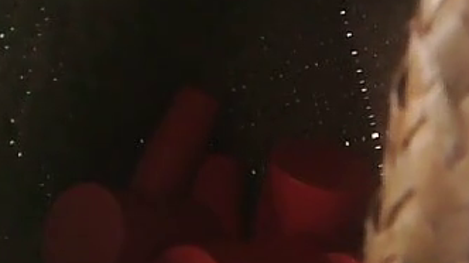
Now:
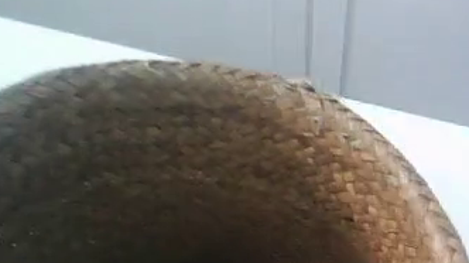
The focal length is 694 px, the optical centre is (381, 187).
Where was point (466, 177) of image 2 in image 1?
out of view
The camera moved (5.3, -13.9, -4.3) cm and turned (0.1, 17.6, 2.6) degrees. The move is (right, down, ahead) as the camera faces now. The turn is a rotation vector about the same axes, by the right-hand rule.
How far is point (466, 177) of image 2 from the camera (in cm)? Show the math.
Same point in image 1: out of view, so can't triangulate
Depth ≈ 61.1 cm
